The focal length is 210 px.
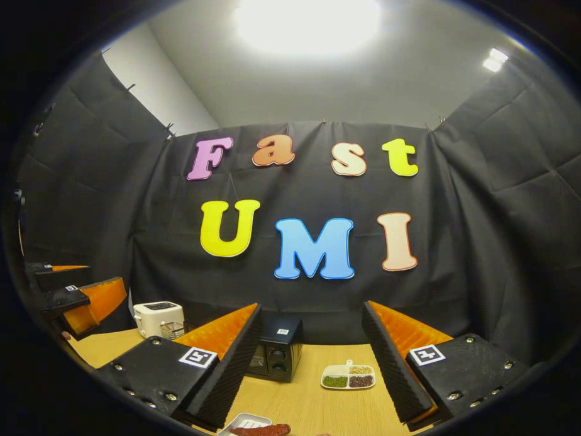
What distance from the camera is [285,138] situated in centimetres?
108.6

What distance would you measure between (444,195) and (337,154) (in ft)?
2.011

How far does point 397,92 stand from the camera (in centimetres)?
160.9

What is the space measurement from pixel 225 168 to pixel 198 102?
1852 millimetres

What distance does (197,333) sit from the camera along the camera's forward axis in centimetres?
9.3

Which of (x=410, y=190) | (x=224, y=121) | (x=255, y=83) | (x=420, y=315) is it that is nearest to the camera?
(x=420, y=315)

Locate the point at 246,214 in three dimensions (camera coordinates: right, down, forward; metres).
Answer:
(-0.211, -0.020, 0.942)

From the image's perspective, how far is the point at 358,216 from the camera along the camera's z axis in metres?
0.845

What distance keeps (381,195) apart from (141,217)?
1.349m

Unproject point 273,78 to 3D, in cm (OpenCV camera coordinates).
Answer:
(-24.8, -177.7, 174.3)

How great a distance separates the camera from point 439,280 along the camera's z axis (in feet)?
2.142

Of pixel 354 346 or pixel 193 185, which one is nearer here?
pixel 354 346

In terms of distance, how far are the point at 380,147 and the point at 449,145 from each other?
1.460 ft

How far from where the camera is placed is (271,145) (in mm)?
1091

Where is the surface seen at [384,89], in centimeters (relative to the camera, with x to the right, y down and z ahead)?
(99.5, -164.7, 162.9)

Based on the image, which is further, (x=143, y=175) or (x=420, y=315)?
(x=143, y=175)

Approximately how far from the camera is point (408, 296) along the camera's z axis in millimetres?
672

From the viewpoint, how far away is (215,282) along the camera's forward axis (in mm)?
863

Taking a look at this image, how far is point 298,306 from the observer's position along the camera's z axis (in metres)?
0.760

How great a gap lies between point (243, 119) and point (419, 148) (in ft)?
7.520

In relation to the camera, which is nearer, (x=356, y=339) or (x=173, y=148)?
(x=356, y=339)

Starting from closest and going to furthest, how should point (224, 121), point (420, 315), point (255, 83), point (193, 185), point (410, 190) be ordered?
point (420, 315) → point (410, 190) → point (193, 185) → point (255, 83) → point (224, 121)

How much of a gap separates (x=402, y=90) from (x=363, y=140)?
146.6 centimetres
